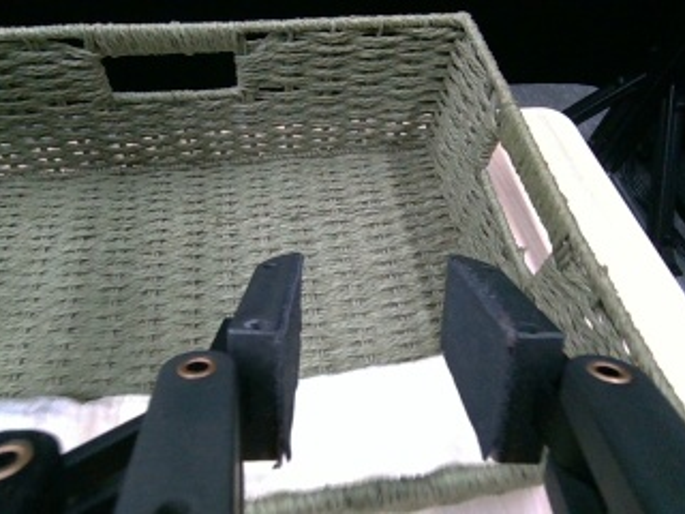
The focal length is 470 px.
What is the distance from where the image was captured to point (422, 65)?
12.55 inches

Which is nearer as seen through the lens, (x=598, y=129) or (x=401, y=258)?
(x=401, y=258)

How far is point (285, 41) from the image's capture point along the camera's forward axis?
284 millimetres

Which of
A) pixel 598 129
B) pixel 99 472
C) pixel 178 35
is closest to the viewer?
pixel 99 472

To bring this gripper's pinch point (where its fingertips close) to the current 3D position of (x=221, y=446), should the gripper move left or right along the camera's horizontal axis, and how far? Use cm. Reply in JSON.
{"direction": "left", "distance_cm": 1.9}

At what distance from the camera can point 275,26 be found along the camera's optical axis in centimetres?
27.5

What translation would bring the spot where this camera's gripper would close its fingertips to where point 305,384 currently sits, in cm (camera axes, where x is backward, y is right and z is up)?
(-15.0, -2.6, -6.4)

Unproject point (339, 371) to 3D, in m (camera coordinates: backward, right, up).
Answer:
(-0.277, -0.002, -0.068)

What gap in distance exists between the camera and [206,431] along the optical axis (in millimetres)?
55

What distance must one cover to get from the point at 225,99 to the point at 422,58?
13.5 cm

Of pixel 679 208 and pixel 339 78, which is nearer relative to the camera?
pixel 339 78

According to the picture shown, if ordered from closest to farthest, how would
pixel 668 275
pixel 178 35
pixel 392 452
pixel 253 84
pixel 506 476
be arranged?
pixel 506 476
pixel 392 452
pixel 178 35
pixel 253 84
pixel 668 275

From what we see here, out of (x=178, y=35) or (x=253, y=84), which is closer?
(x=178, y=35)

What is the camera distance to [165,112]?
0.309 m

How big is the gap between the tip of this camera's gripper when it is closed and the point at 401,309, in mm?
196

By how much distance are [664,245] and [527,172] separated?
1.088 m

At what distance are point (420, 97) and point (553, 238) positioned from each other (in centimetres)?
16.8

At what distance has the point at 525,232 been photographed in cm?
34.7

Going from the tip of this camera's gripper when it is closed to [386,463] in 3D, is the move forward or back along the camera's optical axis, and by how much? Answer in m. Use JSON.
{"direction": "forward", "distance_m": 0.124}

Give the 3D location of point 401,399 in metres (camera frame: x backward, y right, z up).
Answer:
(-0.257, 0.032, -0.079)

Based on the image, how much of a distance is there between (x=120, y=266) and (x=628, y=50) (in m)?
1.505

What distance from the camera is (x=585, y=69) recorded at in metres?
1.353

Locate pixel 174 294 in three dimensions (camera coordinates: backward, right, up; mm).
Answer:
(-296, -109, -24)

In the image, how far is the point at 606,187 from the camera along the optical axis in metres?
0.387

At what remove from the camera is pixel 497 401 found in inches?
3.05

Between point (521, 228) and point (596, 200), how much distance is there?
0.261 feet

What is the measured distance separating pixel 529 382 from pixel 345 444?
186mm
